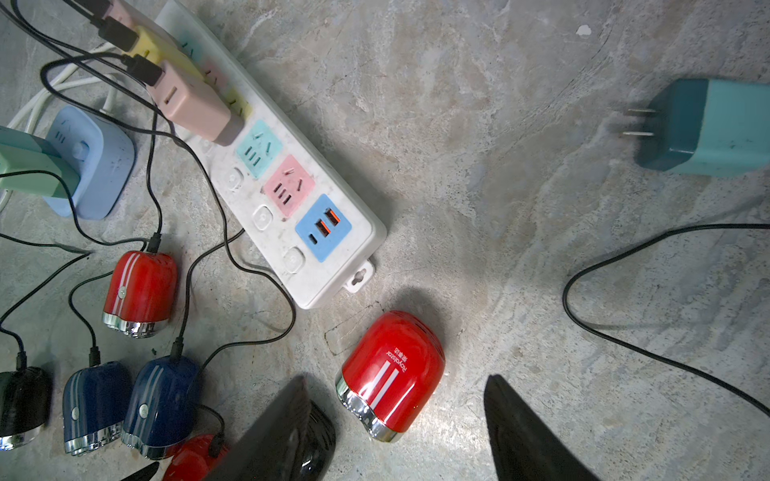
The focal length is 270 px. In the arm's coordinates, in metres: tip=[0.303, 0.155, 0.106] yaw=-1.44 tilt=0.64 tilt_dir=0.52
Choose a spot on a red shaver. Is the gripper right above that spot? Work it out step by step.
Red shaver: pixel (391, 373)
Going straight down, the gripper lands at: (426, 339)
Gap right in the picture: about -0.022 m
Gap up in the picture: about -0.019 m
Picture right, in the arm's axes = (cos(yaw), sin(yaw)) = (cos(-1.44), sin(-1.44)) = (0.130, -0.991)
Picture up, in the arm's axes = (-sin(yaw), cos(yaw)) = (0.991, 0.130)
Move = gap right * picture right + gap up * picture up = -0.022 * (0.130, -0.991) + (-0.019) * (0.991, 0.130) = (-0.022, 0.019) m
New position = tip + move = (0.303, 0.155) + (-0.022, 0.019) = (0.281, 0.174) m
Length of the move = sqrt((-0.022)^2 + 0.019^2) = 0.029 m
Lined up (within 0.02 m)? 0.029 >= 0.02, so no
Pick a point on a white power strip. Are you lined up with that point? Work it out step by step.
White power strip: pixel (317, 233)
Going straight down, the gripper lands at: (426, 339)
Gap right in the picture: about -0.076 m
Gap up in the picture: about 0.064 m
Picture right, in the arm's axes = (cos(yaw), sin(yaw)) = (cos(-1.44), sin(-1.44)) = (0.130, -0.991)
Picture up, in the arm's axes = (-sin(yaw), cos(yaw)) = (0.991, 0.130)
Move = gap right * picture right + gap up * picture up = -0.076 * (0.130, -0.991) + 0.064 * (0.991, 0.130) = (0.054, 0.084) m
New position = tip + move = (0.303, 0.155) + (0.054, 0.084) = (0.357, 0.239) m
Length of the move = sqrt(0.054^2 + 0.084^2) = 0.100 m
Lined up (within 0.02 m)? 0.100 >= 0.02, so no
